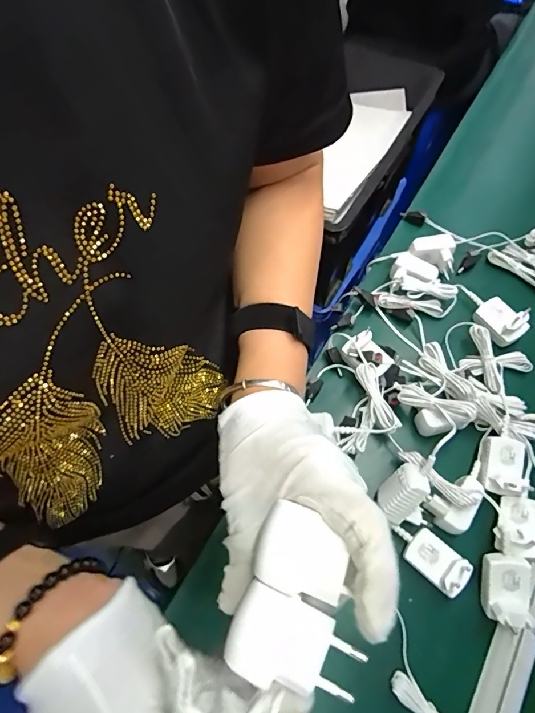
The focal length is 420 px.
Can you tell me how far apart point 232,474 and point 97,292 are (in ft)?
0.409

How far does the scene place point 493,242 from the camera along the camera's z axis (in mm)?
610

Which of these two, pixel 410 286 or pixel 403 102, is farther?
pixel 403 102

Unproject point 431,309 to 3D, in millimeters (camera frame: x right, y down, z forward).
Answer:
(221, -63, 559)

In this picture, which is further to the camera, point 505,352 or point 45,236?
point 505,352

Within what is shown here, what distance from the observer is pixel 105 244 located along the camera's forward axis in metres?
0.168

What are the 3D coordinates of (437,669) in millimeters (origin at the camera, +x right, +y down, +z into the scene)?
(166, 305, 404)

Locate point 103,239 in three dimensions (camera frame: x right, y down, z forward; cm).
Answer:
(-6.6, -4.7, 16.6)

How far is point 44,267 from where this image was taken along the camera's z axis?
164mm

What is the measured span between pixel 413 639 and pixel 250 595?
12.11 inches

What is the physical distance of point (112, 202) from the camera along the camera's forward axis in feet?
0.520

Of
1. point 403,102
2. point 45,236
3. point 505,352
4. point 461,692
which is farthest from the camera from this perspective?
point 403,102

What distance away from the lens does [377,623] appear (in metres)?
0.169

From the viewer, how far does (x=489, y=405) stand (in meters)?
0.475

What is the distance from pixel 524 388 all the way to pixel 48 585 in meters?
0.533

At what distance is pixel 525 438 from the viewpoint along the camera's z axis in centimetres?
47.5

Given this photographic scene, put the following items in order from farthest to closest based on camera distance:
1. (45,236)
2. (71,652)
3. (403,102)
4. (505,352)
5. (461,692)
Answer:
(403,102) → (505,352) → (461,692) → (71,652) → (45,236)

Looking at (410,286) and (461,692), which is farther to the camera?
(410,286)

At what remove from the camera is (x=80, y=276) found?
0.559 feet

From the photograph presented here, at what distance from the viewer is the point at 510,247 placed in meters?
0.598

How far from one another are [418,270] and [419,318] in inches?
2.67

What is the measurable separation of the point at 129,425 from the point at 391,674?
1.208ft

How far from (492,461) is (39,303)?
468 millimetres
